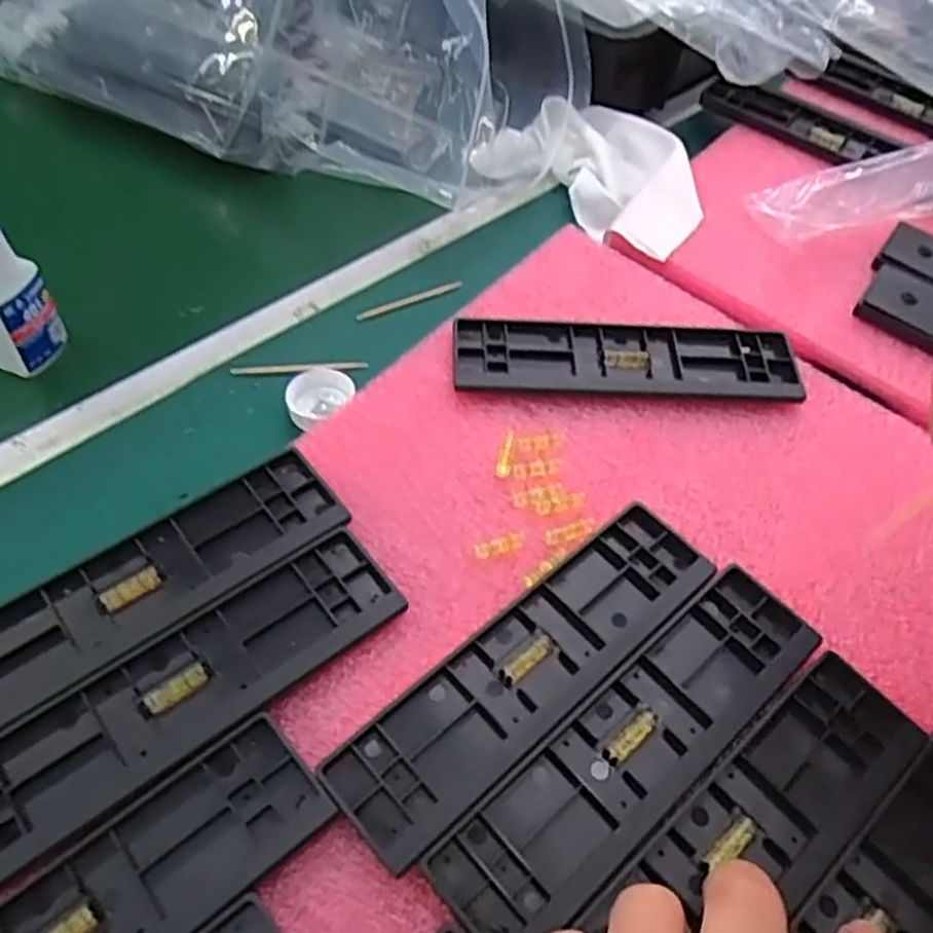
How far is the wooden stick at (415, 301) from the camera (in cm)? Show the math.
Edge pixels: (355, 319), (461, 283)
Actual span ~ 5.8 cm
Apparent span = sqrt((461 - 355)**2 + (319 - 283)**2) = 112 px
Focal length ~ 810 px
Depth = focal length * actual span / apparent span = 810 * 5.8 / 112 = 41.9 cm
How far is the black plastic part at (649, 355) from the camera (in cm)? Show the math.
Edge pixels: (452, 353), (797, 366)
Actual span ~ 15.9 cm
Apparent span = sqrt((797 - 452)**2 + (366 - 353)**2) = 345 px
Depth = focal length * actual span / apparent span = 810 * 15.9 / 345 = 37.3 cm
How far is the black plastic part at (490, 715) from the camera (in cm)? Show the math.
Edge pixels: (359, 823), (668, 527)
Actual span ~ 15.1 cm
Apparent span = sqrt((668 - 359)**2 + (823 - 527)**2) = 428 px
Depth = focal length * actual span / apparent span = 810 * 15.1 / 428 = 28.6 cm
